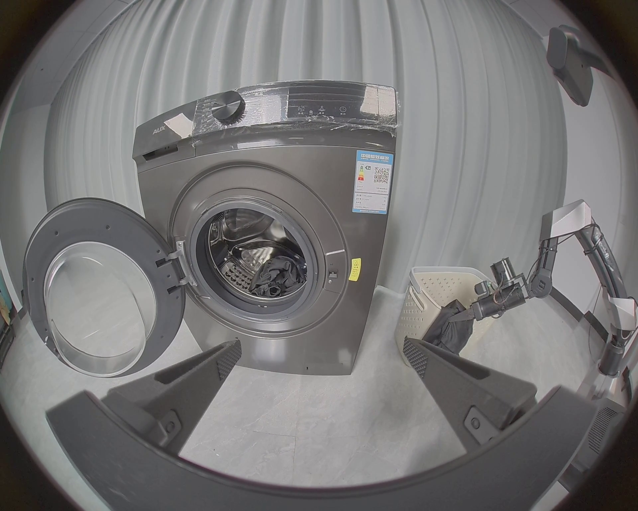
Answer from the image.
What's the camera depth reading for point (410, 203)?
About 84.0 cm.

Where along the depth axis is point (190, 325), counting from the camera?
About 49.1 cm.

What distance separates point (233, 204) from point (358, 388)?
About 71.0 cm.

I'd like the distance from the camera to point (233, 204).
About 31.4 cm.

Estimate how far from the lens point (363, 407) is.
About 46.4 cm.

What is the distance between point (375, 360) and point (363, 407), measured point to point?
About 21.4 cm.

Is point (335, 115) nearer the camera than point (375, 360), or is it the reverse?
Point (335, 115).

